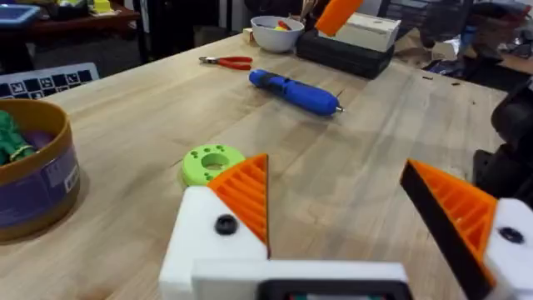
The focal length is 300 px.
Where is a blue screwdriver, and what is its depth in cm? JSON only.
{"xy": [296, 90], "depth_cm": 59.5}
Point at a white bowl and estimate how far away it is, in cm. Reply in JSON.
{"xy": [276, 32], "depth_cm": 81.4}
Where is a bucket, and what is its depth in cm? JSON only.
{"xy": [33, 167], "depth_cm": 28.2}
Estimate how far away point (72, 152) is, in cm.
33.4
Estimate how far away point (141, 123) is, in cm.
51.4
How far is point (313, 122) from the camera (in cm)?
57.0
